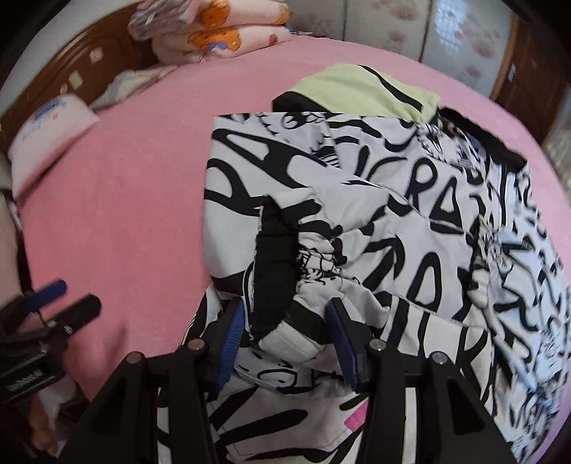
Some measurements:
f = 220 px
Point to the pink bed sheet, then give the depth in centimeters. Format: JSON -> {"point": [118, 199], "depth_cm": 24.3}
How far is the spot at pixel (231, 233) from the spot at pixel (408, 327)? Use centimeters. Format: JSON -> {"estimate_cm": 16.2}
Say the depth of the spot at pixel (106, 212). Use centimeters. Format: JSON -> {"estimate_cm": 23.3}
